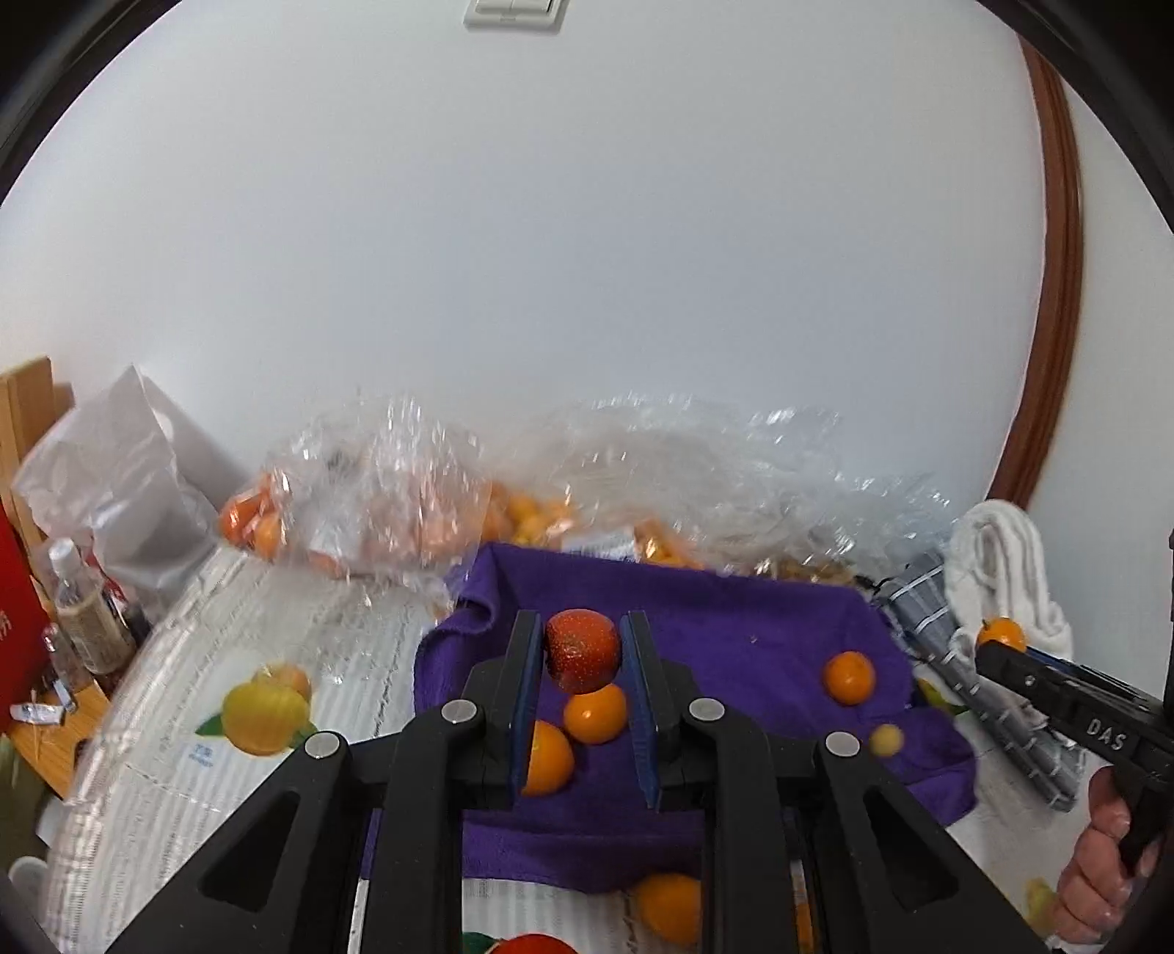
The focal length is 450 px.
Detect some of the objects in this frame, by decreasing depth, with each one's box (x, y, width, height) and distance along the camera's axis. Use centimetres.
- clear plastic bag: [485, 396, 467, 187]; 37.1 cm
- purple cloth: [415, 545, 560, 347]; 31.0 cm
- clear plastic bag: [221, 398, 268, 190]; 29.3 cm

